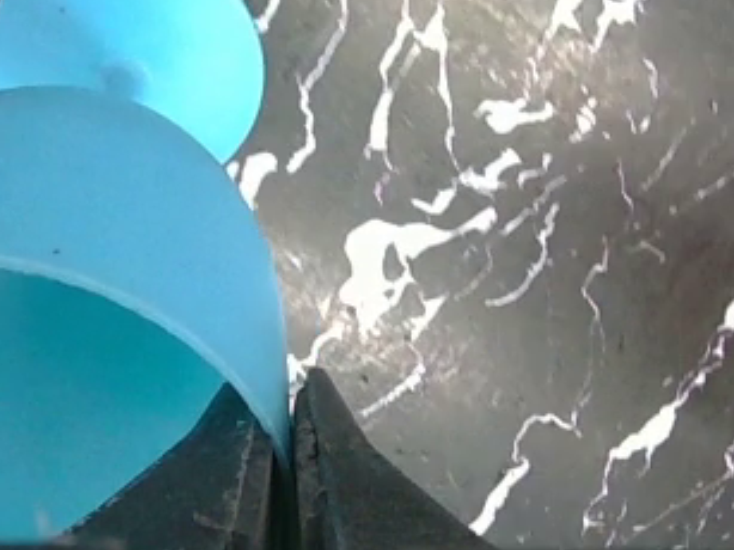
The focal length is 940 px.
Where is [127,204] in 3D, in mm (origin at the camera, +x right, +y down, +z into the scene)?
(-31, -9, 118)

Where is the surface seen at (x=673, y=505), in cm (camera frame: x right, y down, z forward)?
(11.6, 8.8, 36.7)

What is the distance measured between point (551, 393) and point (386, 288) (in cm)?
7.5

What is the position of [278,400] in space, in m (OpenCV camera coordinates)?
(-0.011, 0.016, 0.120)

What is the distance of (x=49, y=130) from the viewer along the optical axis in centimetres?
12.6

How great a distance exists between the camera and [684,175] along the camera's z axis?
0.312m

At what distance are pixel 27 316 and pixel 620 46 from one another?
7.91 inches

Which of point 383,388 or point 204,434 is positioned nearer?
point 204,434

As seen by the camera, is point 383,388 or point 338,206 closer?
point 338,206

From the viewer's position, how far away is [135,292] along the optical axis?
0.103 meters

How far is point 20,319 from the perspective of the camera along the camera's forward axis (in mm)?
167

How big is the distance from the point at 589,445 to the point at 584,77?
13.6cm

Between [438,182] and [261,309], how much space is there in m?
0.177

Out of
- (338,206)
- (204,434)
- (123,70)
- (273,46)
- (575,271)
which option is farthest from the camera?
(575,271)

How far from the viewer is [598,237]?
316 mm

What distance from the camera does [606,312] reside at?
1.074 ft

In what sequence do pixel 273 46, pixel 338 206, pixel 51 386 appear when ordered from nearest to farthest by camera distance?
1. pixel 51 386
2. pixel 273 46
3. pixel 338 206

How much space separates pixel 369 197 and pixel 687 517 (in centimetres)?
18.6

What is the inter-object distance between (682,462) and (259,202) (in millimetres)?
190

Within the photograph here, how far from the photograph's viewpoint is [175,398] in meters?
0.165

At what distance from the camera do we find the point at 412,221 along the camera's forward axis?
0.302 meters

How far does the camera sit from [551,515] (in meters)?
0.360

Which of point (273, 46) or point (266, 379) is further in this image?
point (273, 46)
